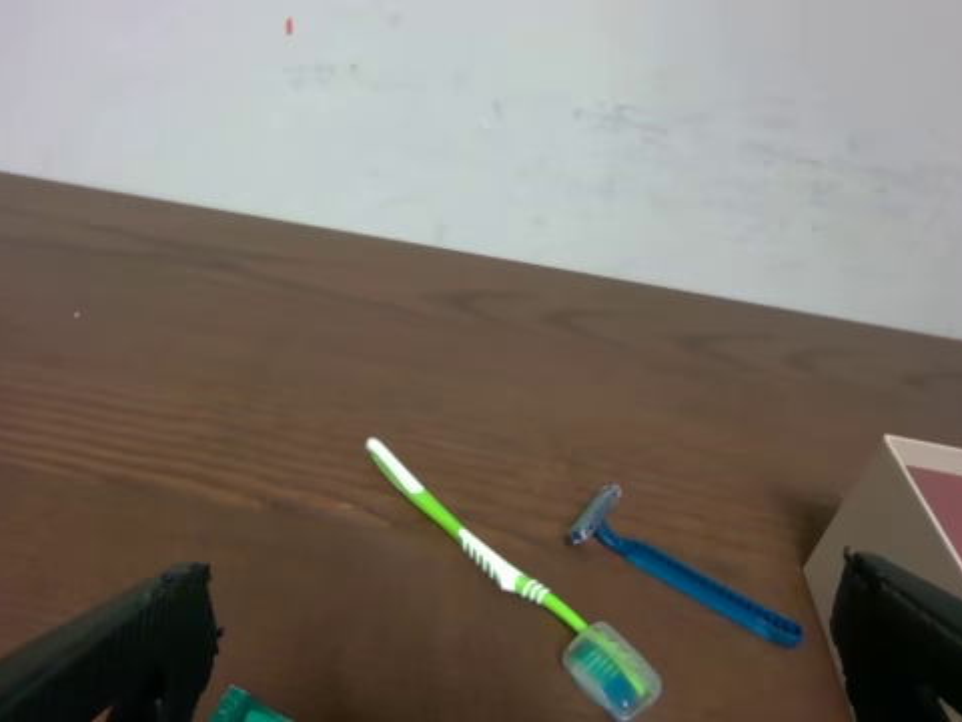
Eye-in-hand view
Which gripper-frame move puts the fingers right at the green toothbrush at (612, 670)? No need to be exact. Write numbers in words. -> right by two inches, down by six inches, forward by four inches
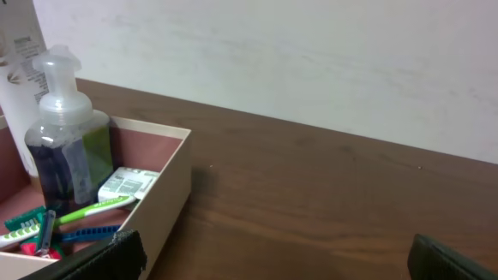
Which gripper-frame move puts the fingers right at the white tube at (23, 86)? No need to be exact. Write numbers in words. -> left by nine inches, up by one inch, forward by seven inches
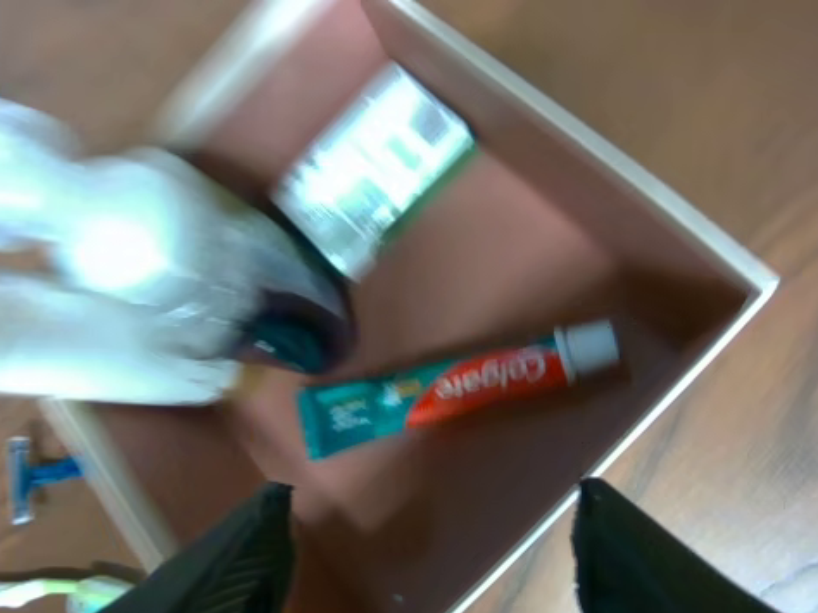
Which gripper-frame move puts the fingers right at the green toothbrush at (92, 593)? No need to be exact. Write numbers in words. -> left by six inches, down by seven inches, forward by four inches
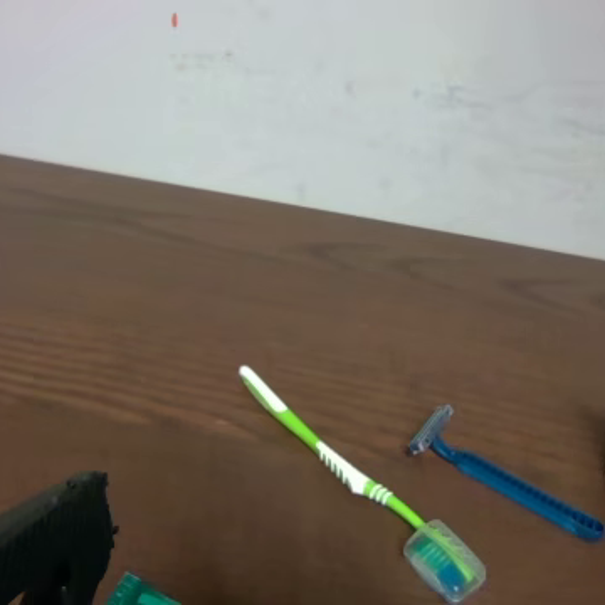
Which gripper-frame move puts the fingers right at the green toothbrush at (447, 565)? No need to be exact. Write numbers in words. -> right by two inches, down by six inches, forward by four inches
